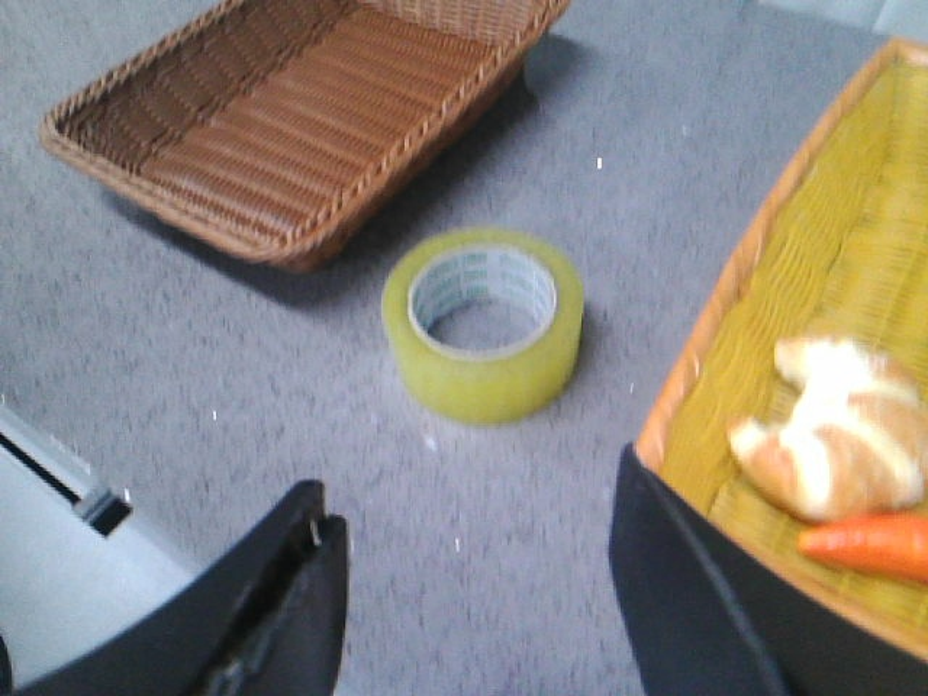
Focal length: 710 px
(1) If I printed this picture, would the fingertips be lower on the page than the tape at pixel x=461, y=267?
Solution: yes
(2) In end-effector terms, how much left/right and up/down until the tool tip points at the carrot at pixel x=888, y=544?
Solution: 17.7 centimeters to the right, then 12.0 centimeters down
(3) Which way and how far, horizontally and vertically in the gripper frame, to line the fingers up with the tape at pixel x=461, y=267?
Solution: 0.4 centimeters to the left, then 4.2 centimeters down
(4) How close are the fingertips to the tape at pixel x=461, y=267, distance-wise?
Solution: 31.5 centimeters
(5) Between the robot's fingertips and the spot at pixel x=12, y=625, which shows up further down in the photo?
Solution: the spot at pixel x=12, y=625
